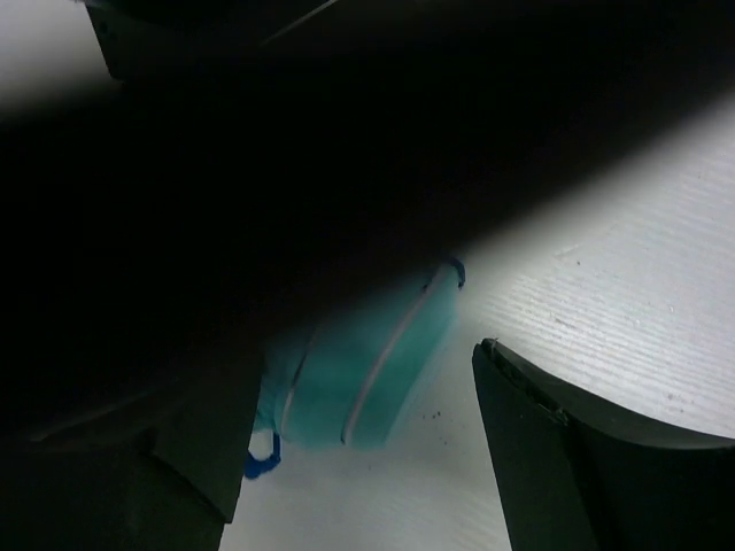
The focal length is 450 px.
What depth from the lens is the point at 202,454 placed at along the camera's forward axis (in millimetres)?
96

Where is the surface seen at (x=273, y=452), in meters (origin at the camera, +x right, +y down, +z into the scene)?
(-0.048, 0.085, 0.219)

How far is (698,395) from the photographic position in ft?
0.618

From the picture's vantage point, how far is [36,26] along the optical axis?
0.882 feet

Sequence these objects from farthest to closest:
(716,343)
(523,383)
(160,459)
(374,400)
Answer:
(716,343), (374,400), (523,383), (160,459)

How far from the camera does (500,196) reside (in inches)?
8.12

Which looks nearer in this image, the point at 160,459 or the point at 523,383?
the point at 160,459

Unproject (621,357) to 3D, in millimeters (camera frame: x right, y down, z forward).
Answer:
(108, 34, 195)

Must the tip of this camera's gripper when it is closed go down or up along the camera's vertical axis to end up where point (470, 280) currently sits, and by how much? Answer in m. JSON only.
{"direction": "up", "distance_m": 0.022}

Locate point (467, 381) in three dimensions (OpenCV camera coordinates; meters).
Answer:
(0.043, 0.047, 0.207)

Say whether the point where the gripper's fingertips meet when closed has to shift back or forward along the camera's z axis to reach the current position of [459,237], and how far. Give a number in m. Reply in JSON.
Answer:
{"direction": "forward", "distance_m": 0.060}

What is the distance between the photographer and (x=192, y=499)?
91 mm

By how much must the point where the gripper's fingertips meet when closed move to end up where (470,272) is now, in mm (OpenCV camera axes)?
(47, -26, 61)

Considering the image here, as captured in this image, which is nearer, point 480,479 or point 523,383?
point 523,383

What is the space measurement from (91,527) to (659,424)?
3.62 inches

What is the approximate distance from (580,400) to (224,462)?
83 mm

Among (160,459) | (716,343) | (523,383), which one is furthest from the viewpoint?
(716,343)

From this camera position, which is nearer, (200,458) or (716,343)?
(200,458)

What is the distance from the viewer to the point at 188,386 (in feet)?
0.333

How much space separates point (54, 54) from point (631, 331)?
34.6 centimetres

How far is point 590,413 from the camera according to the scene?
83 millimetres

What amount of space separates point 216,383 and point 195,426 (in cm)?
1.4

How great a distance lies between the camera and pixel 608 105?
0.204 meters

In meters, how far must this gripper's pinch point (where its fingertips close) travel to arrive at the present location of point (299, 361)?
0.025

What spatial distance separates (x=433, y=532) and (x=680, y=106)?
0.723ft

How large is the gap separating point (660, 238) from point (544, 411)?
14.8 centimetres

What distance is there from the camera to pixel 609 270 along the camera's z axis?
199 millimetres
